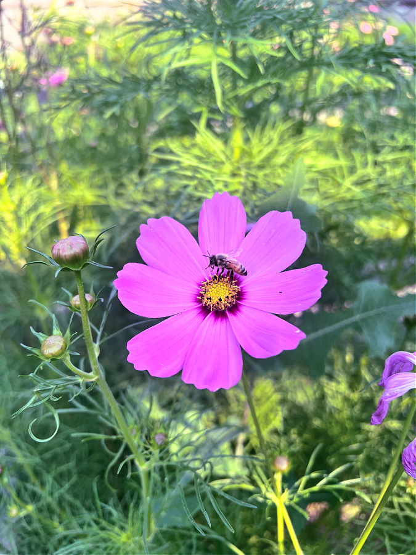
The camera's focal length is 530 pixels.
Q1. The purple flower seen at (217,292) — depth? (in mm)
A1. About 168 millimeters.

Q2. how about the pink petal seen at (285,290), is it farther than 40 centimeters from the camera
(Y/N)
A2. N.

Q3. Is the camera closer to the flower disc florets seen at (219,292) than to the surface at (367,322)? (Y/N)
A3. Y.

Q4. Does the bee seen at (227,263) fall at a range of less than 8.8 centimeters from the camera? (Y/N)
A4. N.

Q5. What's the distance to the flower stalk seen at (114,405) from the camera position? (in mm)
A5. About 144 millimeters.

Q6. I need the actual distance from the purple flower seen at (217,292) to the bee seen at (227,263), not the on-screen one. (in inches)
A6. About 0.4 inches.

